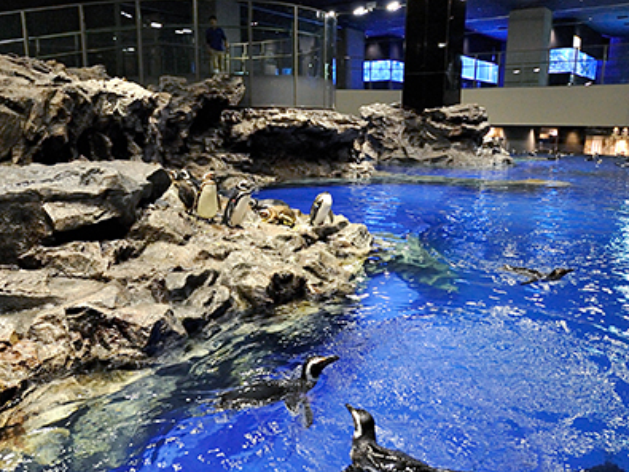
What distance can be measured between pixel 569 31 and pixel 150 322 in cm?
2504

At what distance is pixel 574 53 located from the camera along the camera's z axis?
20333mm

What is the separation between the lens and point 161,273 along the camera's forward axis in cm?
458

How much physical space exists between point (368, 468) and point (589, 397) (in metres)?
1.58

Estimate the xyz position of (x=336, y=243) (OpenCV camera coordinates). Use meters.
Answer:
(0.26, 0.09, 6.69)

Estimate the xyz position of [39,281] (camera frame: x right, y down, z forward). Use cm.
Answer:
(-202, 33, 410)

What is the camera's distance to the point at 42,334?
3.55m

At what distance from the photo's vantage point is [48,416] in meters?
3.03

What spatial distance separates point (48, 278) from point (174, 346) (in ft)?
3.75

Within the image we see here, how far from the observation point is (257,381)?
3.50m

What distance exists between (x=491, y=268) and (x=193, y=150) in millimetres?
8341

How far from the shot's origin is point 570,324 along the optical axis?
14.9 feet

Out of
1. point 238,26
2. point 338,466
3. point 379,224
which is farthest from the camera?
point 238,26

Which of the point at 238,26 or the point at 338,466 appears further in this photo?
the point at 238,26

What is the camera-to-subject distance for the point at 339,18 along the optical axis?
24024 millimetres

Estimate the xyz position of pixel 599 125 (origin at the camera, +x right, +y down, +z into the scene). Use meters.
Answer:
(9.81, -3.79, 20.23)

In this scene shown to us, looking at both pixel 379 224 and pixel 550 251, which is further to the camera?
pixel 379 224

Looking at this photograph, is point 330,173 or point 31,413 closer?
point 31,413

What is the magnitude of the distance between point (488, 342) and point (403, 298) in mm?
1140

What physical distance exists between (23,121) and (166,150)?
5.77 meters

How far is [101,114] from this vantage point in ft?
25.6

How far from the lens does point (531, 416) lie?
125 inches

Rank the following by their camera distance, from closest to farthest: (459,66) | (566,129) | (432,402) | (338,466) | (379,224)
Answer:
1. (338,466)
2. (432,402)
3. (379,224)
4. (459,66)
5. (566,129)
